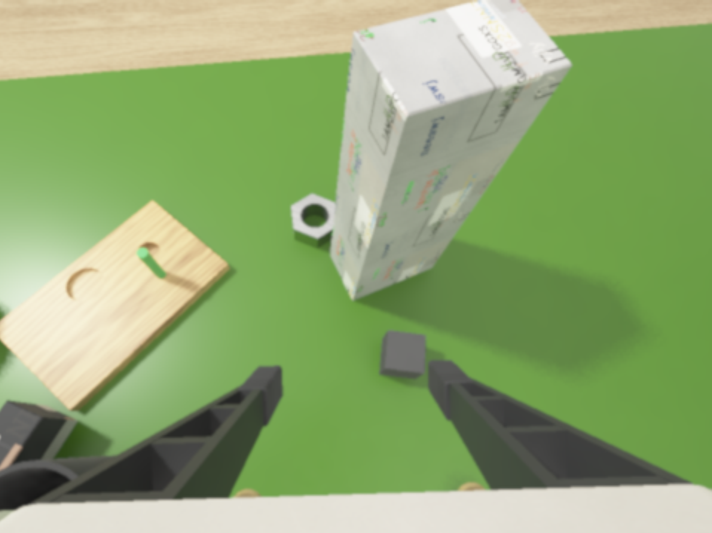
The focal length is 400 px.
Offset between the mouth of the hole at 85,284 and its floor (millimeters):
5 mm
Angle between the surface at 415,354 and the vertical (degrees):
90 degrees
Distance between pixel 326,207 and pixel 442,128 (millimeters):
194 mm
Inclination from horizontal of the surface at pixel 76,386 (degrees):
0 degrees
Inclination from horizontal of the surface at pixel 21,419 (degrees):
1 degree
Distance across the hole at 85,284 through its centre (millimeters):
29 mm
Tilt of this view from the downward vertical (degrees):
25 degrees
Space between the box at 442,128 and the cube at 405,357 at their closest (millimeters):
40 mm
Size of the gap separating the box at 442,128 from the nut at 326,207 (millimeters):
12 mm
